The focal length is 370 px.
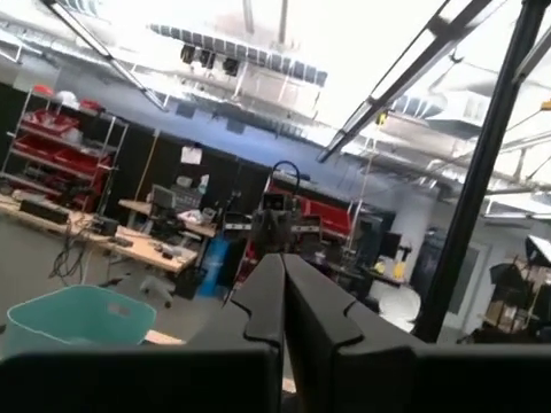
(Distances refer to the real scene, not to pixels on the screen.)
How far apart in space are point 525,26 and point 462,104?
3344 millimetres

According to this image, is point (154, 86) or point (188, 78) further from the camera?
point (154, 86)

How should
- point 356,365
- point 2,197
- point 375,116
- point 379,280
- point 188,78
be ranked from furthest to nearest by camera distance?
point 188,78, point 379,280, point 375,116, point 2,197, point 356,365

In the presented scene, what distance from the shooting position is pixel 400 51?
2359mm

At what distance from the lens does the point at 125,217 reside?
4.67 meters

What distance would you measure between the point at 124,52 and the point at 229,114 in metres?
1.50

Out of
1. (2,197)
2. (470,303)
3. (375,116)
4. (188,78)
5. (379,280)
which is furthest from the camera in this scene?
(470,303)

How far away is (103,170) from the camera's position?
461.1 cm

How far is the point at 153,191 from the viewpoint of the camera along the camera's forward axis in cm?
364.4

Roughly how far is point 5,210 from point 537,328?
5726mm

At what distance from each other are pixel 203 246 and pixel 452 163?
3191 mm

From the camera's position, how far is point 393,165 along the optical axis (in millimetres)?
5095

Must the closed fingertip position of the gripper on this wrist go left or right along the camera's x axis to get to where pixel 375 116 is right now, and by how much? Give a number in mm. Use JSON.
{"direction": "right", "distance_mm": 932}

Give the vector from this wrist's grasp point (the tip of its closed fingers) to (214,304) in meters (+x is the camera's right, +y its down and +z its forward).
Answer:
(-0.720, 1.114, 4.134)

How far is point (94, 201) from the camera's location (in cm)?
466.1

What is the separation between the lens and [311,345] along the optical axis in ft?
0.24

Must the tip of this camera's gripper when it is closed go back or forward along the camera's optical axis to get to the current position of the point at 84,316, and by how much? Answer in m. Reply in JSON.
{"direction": "forward", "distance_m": 0.650}

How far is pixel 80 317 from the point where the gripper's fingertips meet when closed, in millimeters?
795

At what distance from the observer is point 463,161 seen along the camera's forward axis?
4.63 m

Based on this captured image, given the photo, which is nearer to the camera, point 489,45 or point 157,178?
point 489,45

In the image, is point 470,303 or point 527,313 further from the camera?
point 470,303

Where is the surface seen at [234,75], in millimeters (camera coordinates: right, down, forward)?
(-497, -1572, 4429)

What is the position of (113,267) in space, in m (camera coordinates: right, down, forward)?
(-1.719, 0.648, 3.793)

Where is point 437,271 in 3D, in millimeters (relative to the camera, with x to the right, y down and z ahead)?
(336, 135, 797)

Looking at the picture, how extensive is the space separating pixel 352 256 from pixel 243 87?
92.46 inches

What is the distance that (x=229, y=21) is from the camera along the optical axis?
362.4cm

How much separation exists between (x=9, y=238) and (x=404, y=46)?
4.29 meters
